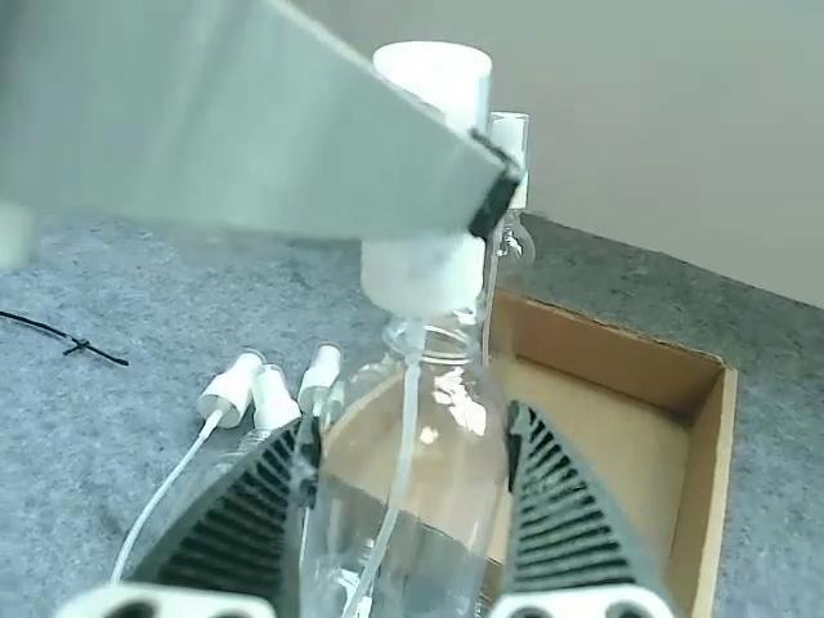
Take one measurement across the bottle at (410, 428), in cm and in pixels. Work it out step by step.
Actual size ≈ 4.0 cm
Edge pixels: (320, 417), (503, 440)
Size in the image = √((503 − 320)² + (440 − 417)²) = 184 px
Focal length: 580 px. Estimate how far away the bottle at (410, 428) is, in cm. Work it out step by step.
Distance from the camera = focal length × actual size ÷ size in the image = 580 × 4.0 ÷ 184 = 12.6 cm
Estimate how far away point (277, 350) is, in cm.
34.0
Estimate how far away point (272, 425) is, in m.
0.27
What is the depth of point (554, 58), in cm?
43.0
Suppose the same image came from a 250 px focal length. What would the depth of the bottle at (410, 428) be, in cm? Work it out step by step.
Distance from the camera = focal length × actual size ÷ size in the image = 250 × 4.0 ÷ 184 = 5.4 cm
